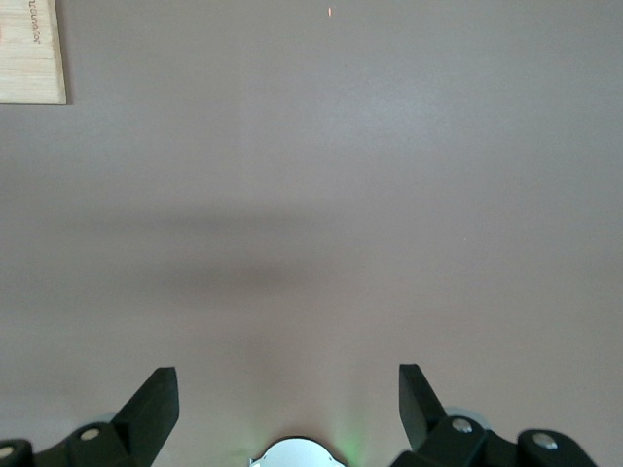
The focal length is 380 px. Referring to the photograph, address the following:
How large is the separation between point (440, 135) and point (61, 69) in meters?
0.603

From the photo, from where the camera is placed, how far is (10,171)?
62.4cm

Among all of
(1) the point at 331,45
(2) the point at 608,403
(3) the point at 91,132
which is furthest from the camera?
(2) the point at 608,403

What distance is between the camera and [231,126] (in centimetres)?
59.9

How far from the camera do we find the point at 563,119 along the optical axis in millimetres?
581

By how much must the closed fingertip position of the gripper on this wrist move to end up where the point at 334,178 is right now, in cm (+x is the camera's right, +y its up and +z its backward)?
(4.4, 15.1, -44.8)

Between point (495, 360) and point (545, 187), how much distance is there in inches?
12.29

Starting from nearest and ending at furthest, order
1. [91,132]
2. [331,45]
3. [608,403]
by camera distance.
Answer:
1. [331,45]
2. [91,132]
3. [608,403]

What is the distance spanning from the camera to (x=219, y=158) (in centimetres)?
61.0

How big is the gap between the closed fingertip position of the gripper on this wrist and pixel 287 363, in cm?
54.8

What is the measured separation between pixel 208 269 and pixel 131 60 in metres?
0.353

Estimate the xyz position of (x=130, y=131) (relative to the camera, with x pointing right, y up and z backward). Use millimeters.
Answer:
(-296, 167, -606)

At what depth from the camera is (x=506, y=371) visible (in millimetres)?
672

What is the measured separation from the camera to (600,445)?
696 millimetres

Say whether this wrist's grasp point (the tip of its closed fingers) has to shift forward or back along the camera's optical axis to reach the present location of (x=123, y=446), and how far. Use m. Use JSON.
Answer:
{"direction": "back", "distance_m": 0.058}

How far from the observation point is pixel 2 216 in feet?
2.101

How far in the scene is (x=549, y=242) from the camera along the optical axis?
62.1 centimetres

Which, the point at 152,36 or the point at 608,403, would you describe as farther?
the point at 608,403

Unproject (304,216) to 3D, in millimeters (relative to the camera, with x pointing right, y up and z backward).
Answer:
(-16, 31, -626)

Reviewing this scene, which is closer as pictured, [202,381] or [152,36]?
[152,36]

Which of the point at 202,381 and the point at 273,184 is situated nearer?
the point at 273,184

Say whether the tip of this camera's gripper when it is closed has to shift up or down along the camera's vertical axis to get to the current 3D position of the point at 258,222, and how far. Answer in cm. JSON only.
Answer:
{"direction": "up", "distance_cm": 8.1}

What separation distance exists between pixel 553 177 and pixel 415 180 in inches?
8.71

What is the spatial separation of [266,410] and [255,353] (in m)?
0.118

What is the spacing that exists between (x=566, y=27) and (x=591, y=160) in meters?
0.204

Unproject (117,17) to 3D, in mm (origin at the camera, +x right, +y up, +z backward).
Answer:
(-300, 334, -570)

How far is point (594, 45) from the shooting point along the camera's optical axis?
1.829 feet
